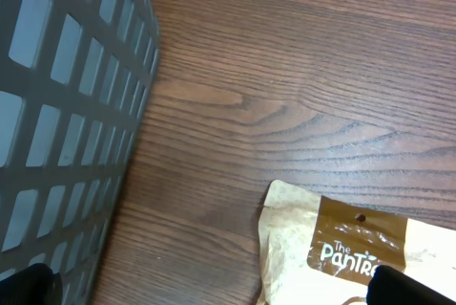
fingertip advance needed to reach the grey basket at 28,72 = 1.8 inches.
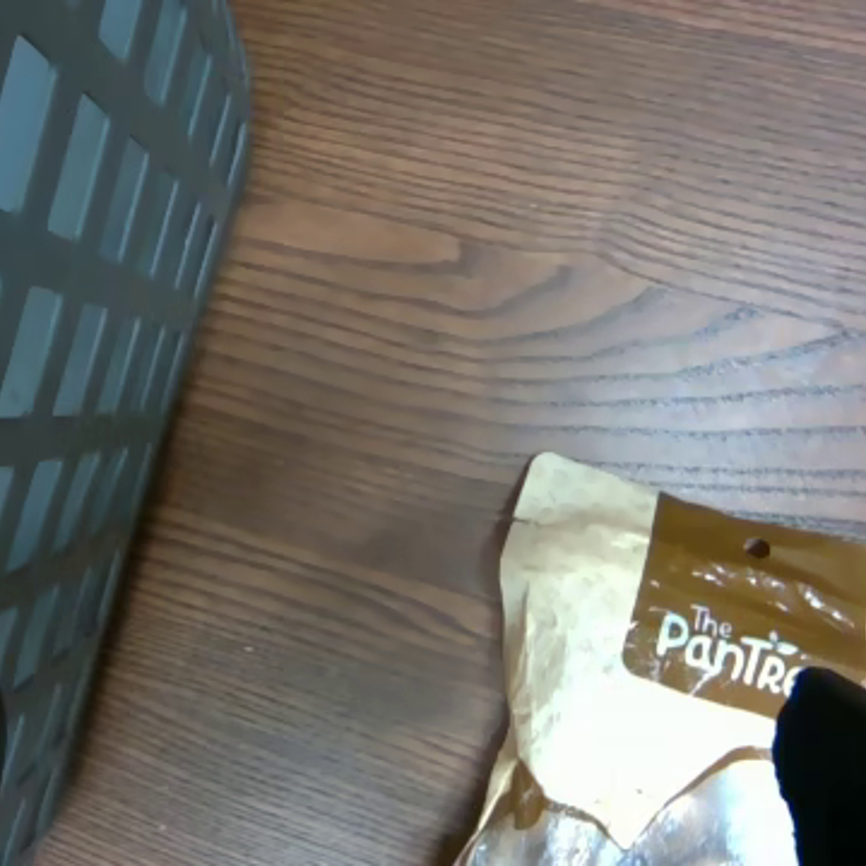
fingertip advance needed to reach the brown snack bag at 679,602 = 4.9 inches.
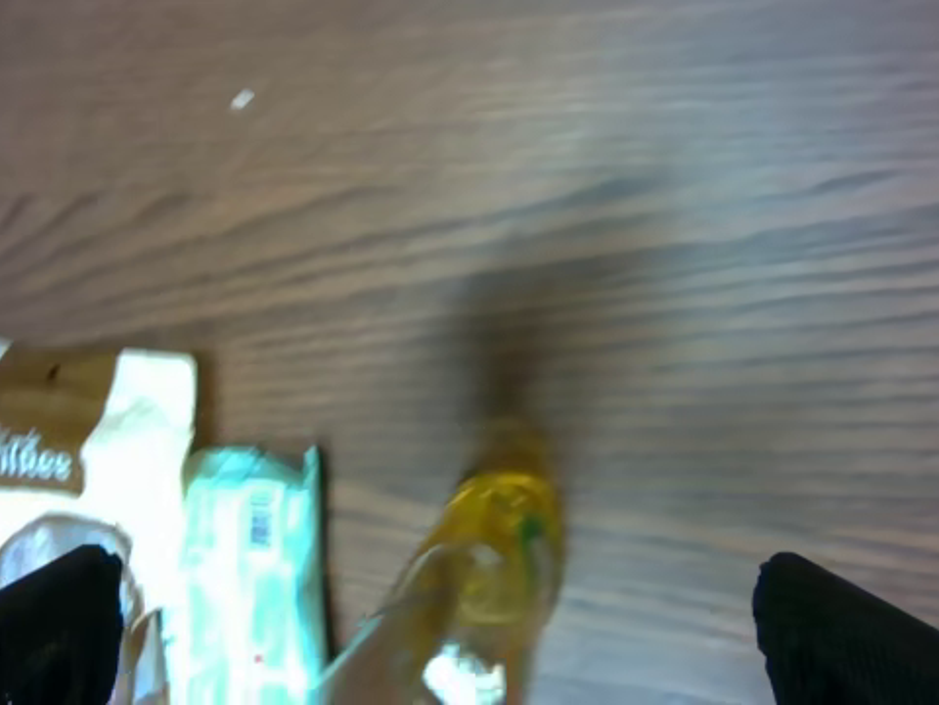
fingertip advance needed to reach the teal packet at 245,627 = 4.4 inches.
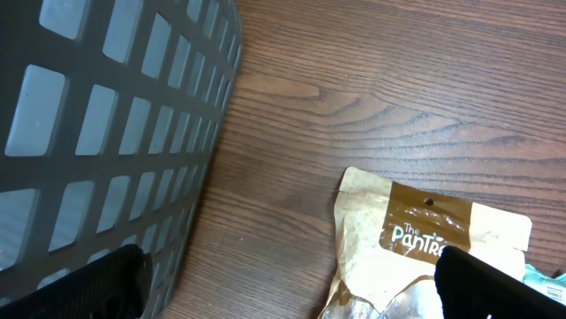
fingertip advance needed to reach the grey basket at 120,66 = 1.8 inches.
